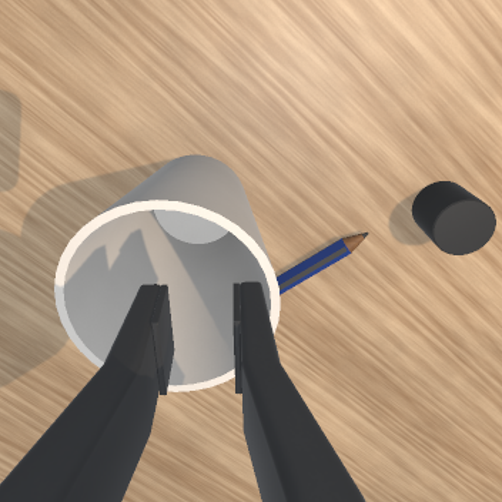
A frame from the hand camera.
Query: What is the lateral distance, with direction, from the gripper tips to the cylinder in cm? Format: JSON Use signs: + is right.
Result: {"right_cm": 10.9}
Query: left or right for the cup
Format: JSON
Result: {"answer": "left"}
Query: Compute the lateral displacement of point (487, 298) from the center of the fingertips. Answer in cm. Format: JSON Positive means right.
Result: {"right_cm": 15.2}
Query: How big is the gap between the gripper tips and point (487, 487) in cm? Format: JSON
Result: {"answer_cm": 31.2}
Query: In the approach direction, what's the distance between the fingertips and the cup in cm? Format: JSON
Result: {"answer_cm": 9.2}
